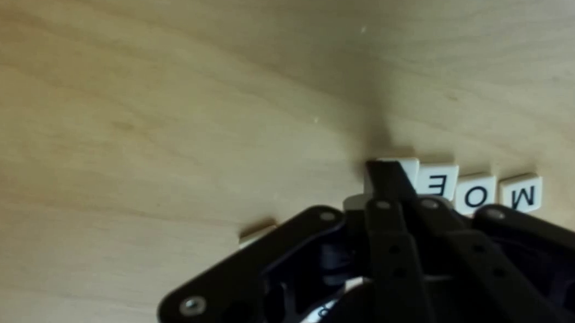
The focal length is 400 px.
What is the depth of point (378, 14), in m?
0.146
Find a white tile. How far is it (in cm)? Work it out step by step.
Position in the image: (522, 187)
Edges: (499, 193), (542, 193)
Apparent size = 542 - 499 = 43 px
Actual size ~ 2.1 cm
Depth = focal length * actual size / apparent size = 400 * 2.1 / 43 = 19.5 cm
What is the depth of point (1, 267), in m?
0.175
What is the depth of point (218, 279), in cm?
9.4
